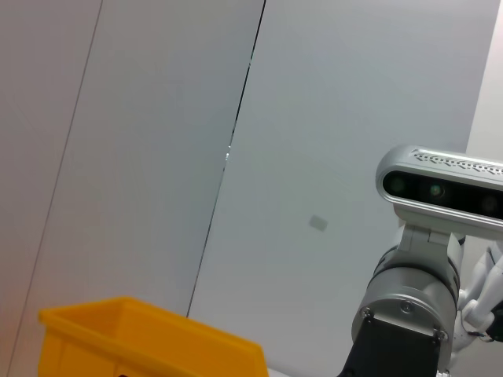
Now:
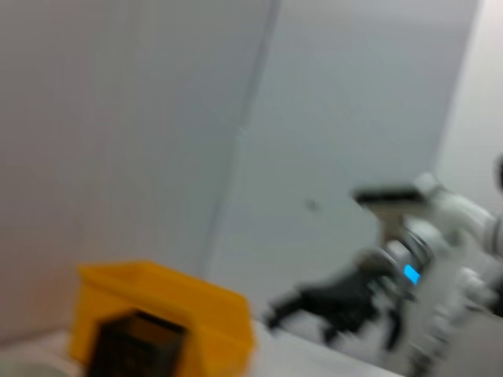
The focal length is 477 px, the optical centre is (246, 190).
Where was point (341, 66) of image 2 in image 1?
[314, 20]
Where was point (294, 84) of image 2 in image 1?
[258, 38]
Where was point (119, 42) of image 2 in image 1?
out of view
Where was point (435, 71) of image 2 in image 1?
[421, 31]
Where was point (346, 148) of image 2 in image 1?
[317, 116]
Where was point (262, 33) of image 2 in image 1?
out of view
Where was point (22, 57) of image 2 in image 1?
out of view
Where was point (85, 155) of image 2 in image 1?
out of view
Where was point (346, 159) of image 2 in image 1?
[316, 129]
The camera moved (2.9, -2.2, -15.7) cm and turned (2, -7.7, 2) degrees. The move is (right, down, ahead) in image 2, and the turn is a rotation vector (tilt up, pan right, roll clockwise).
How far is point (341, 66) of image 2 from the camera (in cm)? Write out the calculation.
Match in image 1: (314, 20)
Lens distortion: small
Without the rotation = (314, 20) rotated by (-2, 7.7, -2) degrees = (374, 31)
Parallax in y = 31 - 66 = -35 px
Pixels from centre = 31 - 190 = -159 px
Depth = (focal length * move down - pixels from centre * move ahead) / parallax = (477 * (-2.2) - (-159) * (-15.7)) / (-35) = (-1049.4 - 2496.3) / (-35) = -3545.7 / (-35) = 101.3 cm
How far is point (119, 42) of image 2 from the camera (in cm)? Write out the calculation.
Match in image 1: out of view, so can't triangulate
Depth by eye ~ 66.7 cm
